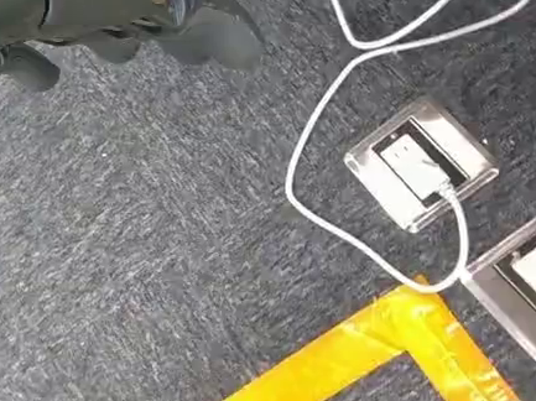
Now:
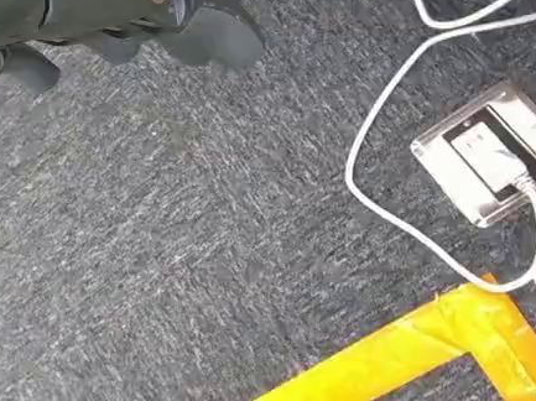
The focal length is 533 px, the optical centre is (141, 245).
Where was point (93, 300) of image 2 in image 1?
[51, 319]
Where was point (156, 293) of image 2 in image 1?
[112, 310]
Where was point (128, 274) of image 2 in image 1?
[84, 292]
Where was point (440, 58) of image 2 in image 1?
[366, 76]
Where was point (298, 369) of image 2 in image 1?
[251, 376]
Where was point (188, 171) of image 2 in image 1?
[138, 189]
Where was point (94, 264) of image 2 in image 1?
[51, 284]
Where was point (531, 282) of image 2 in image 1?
[458, 282]
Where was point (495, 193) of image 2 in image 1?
[422, 200]
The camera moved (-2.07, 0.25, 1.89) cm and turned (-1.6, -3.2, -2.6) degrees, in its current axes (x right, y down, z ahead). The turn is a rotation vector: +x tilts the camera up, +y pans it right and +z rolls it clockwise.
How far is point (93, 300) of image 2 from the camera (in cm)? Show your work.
Match in image 1: (51, 319)
Lens distortion: small
With the camera's turn undone = (51, 319) rotated by (1.6, 3.2, 2.6) degrees = (79, 300)
Disparity in x = 79 - 93 = -14 px
Pixels from centre = 79 - 141 = -62 px
Depth = (focal length * move right - pixels from centre * move ahead) / disparity = (533 * (-2.07) - (-62) * 1.89) / (-14) = (-1103.31 - (-117.18)) / (-14) = -986.13 / (-14) = 70.4 cm
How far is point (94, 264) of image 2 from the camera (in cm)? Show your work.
Match in image 1: (51, 284)
Lens distortion: small
With the camera's turn undone = (51, 284) rotated by (1.6, 3.2, 2.6) degrees = (80, 265)
Disparity in x = 80 - 94 = -14 px
Pixels from centre = 80 - 141 = -61 px
Depth = (focal length * move right - pixels from centre * move ahead) / disparity = (533 * (-2.07) - (-61) * 1.89) / (-14) = (-1103.31 - (-115.29)) / (-14) = -988.02 / (-14) = 70.6 cm
